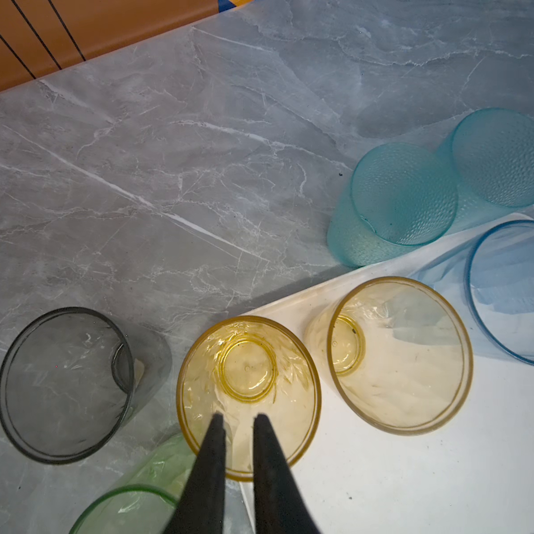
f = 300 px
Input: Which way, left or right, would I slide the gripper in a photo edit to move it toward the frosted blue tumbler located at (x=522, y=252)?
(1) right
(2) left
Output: 1
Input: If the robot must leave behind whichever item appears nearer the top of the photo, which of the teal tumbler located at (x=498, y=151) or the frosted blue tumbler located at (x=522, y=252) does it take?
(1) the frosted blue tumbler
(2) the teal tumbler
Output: 1
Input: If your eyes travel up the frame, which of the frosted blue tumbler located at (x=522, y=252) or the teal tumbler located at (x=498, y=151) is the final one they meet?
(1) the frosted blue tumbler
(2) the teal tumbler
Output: 2
